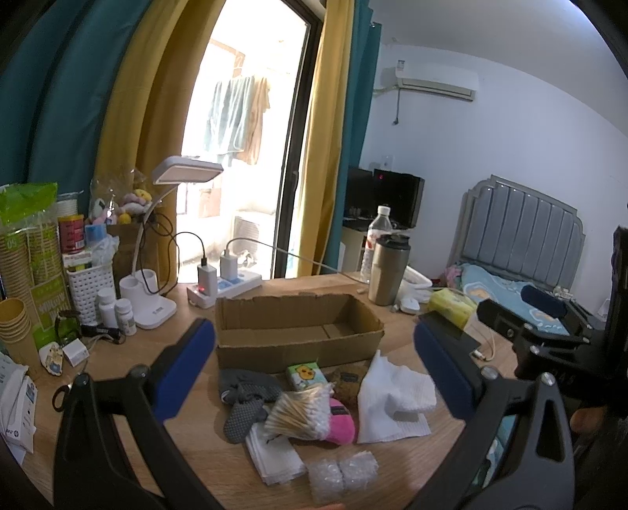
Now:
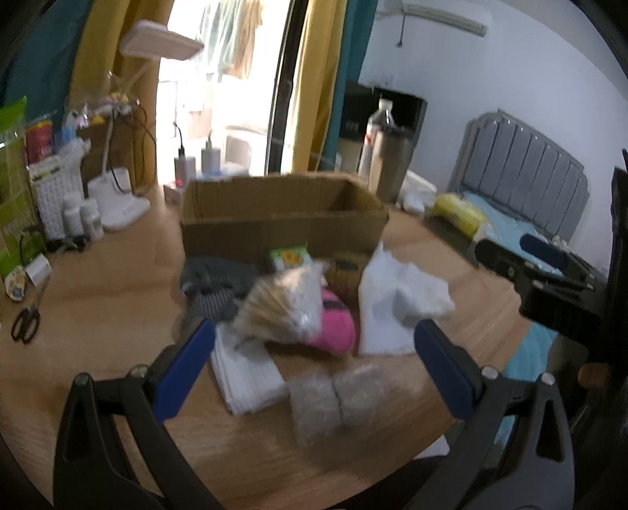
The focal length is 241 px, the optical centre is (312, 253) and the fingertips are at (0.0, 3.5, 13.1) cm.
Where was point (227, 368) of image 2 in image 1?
[261, 455]
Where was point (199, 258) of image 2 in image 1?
[232, 370]
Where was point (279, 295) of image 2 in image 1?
[300, 409]
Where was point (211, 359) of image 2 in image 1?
[248, 446]
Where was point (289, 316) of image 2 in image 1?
[307, 423]
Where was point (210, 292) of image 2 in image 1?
[245, 401]
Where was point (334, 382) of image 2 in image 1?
[339, 463]
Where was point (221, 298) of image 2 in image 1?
[254, 406]
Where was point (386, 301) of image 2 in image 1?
[380, 402]
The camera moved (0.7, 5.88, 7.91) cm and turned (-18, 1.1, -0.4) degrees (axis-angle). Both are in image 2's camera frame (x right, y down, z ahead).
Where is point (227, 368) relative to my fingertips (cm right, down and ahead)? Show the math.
Match in image 1: (261, 455)
Lens distortion: too large to triangulate
Estimated depth ≈ 16.4 cm
Right of the camera ≈ -6.6 cm
Down from the camera ≈ 9.0 cm
Offset = (right, down, depth) - fingertips = (-6.6, 9.0, 16.4) - (0.0, 3.5, 13.1) = (-6.6, 5.5, 3.3) cm
Between the fingers? no
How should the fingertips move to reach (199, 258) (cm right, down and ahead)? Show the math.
Match in image 1: (232, 370)
Lens distortion: too large to triangulate
Estimated depth ≈ 24.7 cm
Right of the camera ≈ -12.4 cm
Down from the camera ≈ 0.5 cm
Offset = (right, down, depth) - fingertips = (-12.4, 0.5, 24.7) - (0.0, 3.5, 13.1) = (-12.4, -3.0, 11.6) cm
Between the fingers? no
